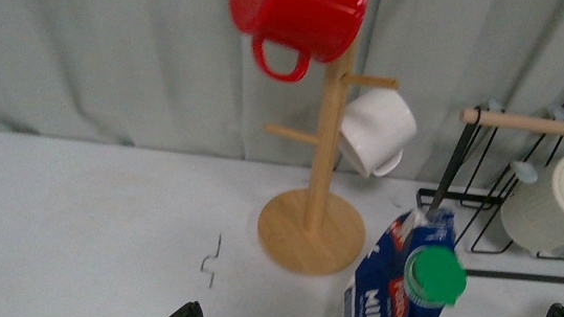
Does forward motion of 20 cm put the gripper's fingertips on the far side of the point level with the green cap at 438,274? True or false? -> True
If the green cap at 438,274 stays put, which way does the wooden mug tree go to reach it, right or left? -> Right
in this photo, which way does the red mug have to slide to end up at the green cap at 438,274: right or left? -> Right
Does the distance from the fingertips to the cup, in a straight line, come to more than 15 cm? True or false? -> True
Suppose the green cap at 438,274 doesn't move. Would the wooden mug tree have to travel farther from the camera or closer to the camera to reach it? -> Closer
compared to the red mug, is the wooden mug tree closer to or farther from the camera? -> Farther
